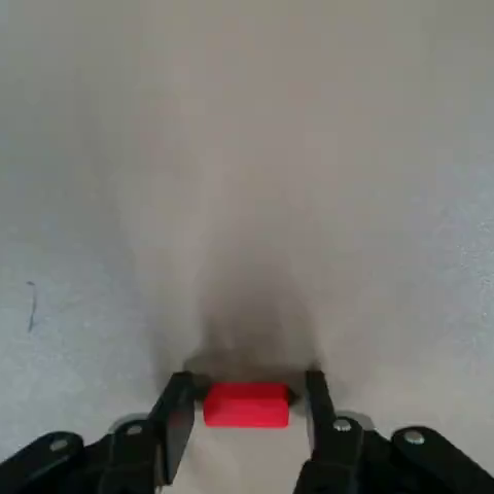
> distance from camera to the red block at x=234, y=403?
0.147 meters
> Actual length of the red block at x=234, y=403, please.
0.031 meters
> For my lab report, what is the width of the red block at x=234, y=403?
0.016 meters
